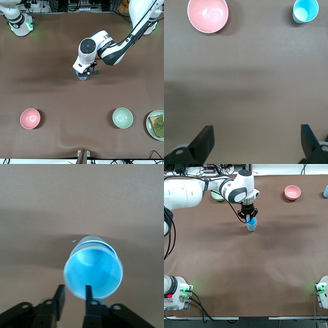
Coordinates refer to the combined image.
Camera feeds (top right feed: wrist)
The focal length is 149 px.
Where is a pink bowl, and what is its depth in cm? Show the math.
Location: (207, 11)
Edges: (187, 11), (228, 11)
Apparent size = 228 - 187 = 41 px
True size ≈ 13.4 cm
Distance from the camera = focal length × true size / apparent size = 149 × 13.4 / 41 = 48.7 cm
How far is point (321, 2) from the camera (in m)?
0.511
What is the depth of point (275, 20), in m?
0.523
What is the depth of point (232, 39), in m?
0.536
